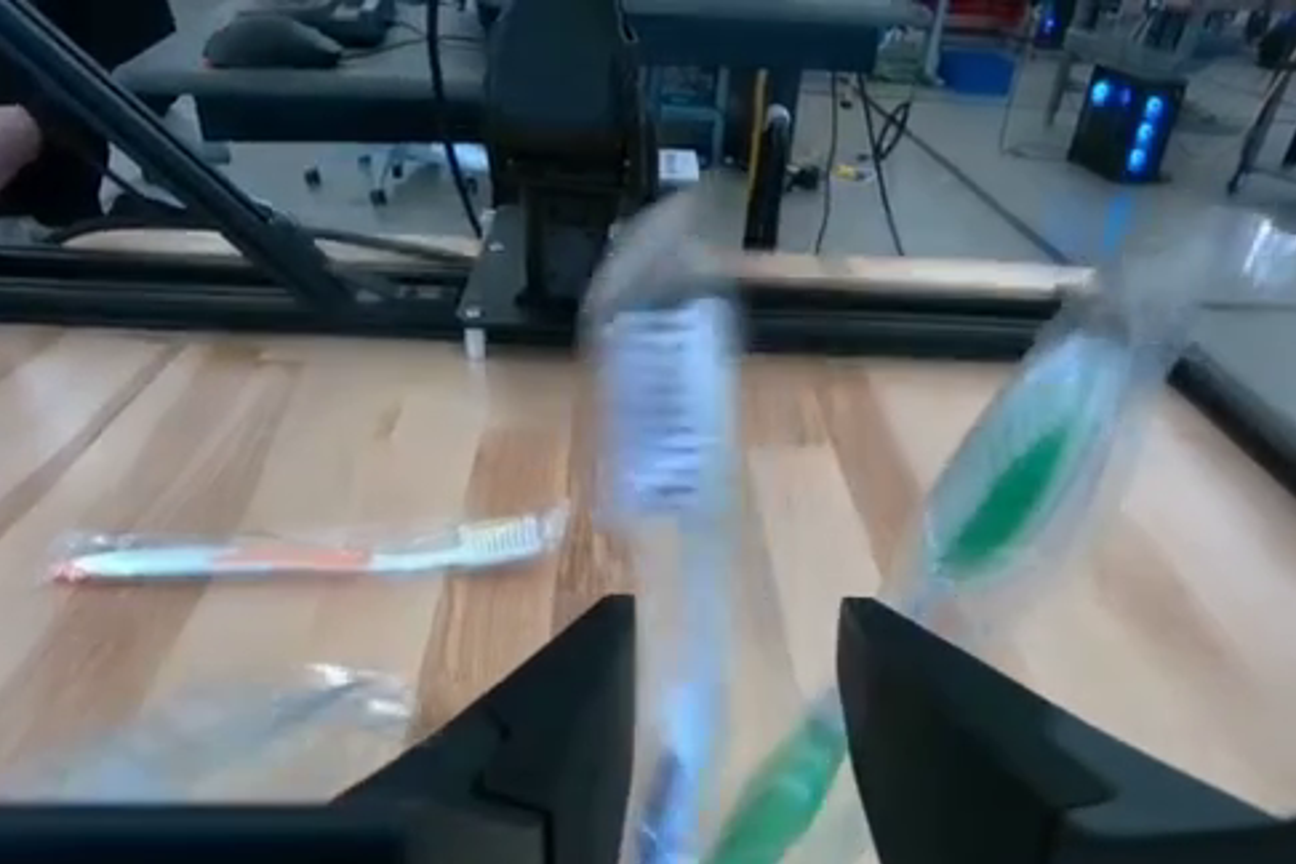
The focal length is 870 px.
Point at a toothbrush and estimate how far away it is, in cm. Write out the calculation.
Position in the image: (481, 545)
Opposite edges: (54, 574), (557, 538)
Apparent size = √((557 - 54)² + (574 - 538)²) = 504 px
Actual size ≈ 18.9 cm
Depth = focal length · actual size / apparent size = 870 · 18.9 / 504 = 32.6 cm
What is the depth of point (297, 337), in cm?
49.7
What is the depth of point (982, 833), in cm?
6.8
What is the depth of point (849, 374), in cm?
50.2
